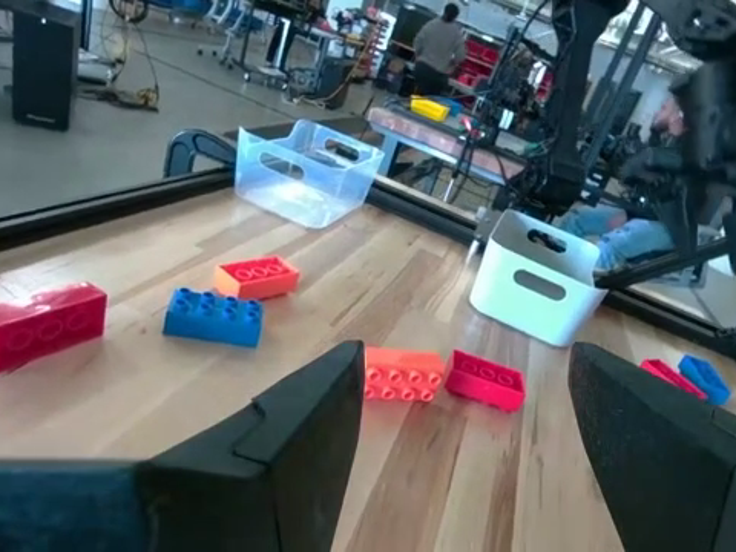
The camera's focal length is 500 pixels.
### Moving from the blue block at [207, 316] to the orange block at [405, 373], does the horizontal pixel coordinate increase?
Yes

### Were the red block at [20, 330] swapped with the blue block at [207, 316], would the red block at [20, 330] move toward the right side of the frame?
Yes

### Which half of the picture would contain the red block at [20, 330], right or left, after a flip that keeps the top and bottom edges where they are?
Right

